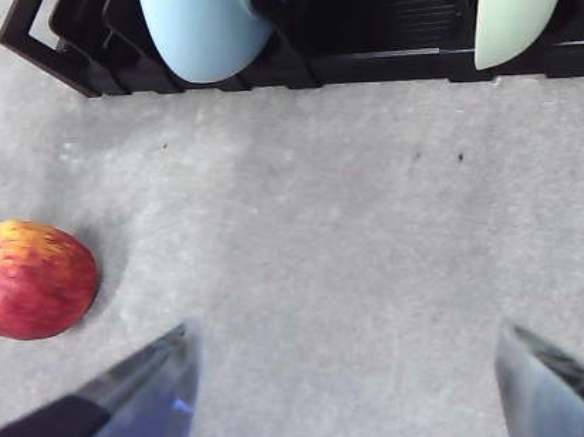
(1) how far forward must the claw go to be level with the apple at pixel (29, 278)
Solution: 0.218 m.
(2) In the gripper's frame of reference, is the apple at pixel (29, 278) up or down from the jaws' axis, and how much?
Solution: 0.098 m down.
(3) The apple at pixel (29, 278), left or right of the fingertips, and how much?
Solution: 0.185 m left.
